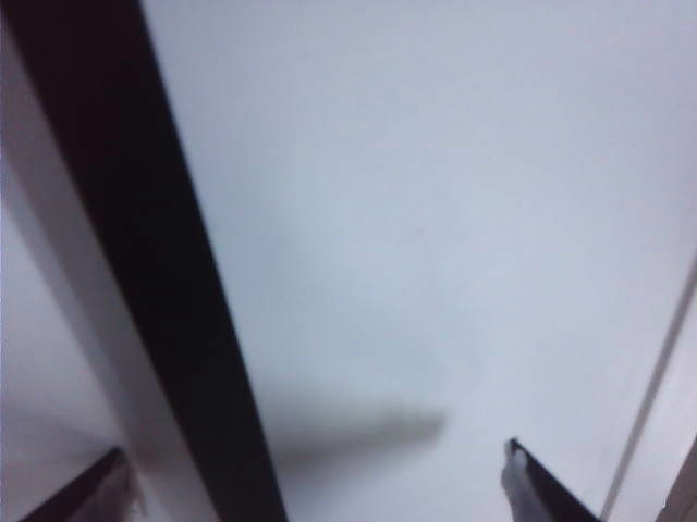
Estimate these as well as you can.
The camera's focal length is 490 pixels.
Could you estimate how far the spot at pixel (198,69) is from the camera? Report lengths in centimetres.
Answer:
Approx. 6.7 cm.
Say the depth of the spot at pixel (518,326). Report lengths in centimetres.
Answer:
Approx. 10.4 cm.
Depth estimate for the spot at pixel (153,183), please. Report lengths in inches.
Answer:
Approx. 2.9 in.
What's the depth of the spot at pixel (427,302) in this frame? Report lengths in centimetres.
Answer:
Approx. 9.5 cm.
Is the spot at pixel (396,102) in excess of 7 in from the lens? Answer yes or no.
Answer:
No.
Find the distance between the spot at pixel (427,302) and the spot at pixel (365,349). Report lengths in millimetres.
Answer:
Approx. 15 mm.
